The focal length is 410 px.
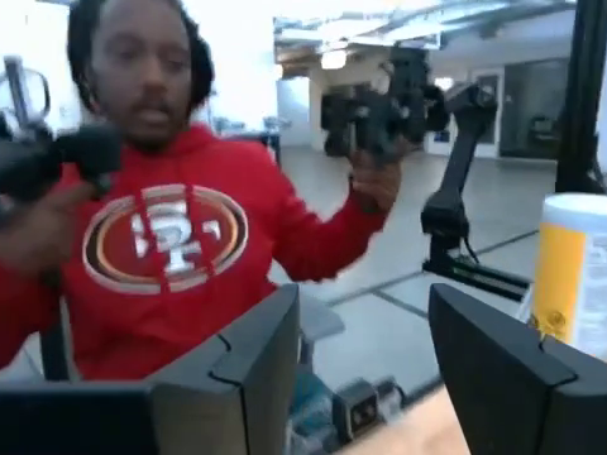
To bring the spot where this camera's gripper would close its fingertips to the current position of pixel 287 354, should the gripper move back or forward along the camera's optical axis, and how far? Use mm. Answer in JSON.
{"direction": "back", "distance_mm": 22}

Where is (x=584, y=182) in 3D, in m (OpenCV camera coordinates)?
(0.419, -0.067, 0.578)

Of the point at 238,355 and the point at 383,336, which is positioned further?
the point at 383,336

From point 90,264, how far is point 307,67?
16.492 feet

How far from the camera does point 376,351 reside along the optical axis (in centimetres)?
207.8

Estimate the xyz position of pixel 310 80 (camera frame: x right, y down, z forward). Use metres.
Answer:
(0.095, -1.864, 5.128)

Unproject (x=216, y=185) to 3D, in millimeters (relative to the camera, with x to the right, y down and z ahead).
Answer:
(-125, -62, 597)

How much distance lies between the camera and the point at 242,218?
60.3cm

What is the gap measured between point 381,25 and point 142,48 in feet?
17.89

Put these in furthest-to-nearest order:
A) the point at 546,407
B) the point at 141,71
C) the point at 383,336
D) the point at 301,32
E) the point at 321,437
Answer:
the point at 301,32
the point at 383,336
the point at 141,71
the point at 321,437
the point at 546,407

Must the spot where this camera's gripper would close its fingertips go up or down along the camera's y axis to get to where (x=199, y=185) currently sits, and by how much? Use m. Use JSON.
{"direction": "up", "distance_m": 0.079}

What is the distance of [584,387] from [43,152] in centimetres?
37.7

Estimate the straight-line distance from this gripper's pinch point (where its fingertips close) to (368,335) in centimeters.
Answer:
223.2

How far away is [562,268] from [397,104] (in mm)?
311

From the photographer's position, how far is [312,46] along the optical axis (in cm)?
509.6

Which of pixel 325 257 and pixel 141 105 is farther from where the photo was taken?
pixel 325 257

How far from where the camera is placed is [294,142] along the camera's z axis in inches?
200.69

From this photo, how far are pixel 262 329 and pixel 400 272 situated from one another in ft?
10.38

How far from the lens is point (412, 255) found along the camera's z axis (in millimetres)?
3470

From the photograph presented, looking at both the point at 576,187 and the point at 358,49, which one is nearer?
the point at 576,187

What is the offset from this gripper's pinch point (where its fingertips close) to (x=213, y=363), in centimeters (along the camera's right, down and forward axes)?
(-3.0, 0.2, -4.5)

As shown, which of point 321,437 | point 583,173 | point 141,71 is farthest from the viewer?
point 583,173

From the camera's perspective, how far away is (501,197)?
479.1 centimetres

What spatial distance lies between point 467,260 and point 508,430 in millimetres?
845

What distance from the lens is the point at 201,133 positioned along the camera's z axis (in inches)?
23.88

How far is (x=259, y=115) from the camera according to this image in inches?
179.63

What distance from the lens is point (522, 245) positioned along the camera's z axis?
11.402 feet
